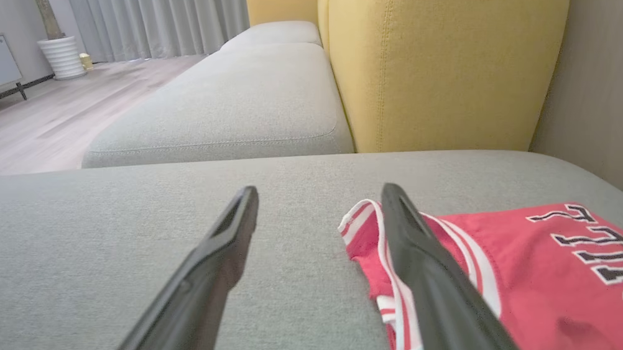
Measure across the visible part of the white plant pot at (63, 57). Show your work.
Physical size ≈ 27.3 cm
Endpoints: (49, 62), (78, 52)
Size in pixels = √((78 - 49)² + (62 - 52)²) = 31 px
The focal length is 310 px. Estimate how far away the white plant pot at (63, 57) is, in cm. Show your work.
Depth = focal length × physical size / size in pixels = 310 × 27.3 / 31 = 273.0 cm
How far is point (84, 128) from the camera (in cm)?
167.5
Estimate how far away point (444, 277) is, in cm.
7.1
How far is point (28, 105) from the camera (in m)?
2.195
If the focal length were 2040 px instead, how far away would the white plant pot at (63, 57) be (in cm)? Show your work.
Depth = focal length × physical size / size in pixels = 2040 × 27.3 / 31 = 1796.5 cm
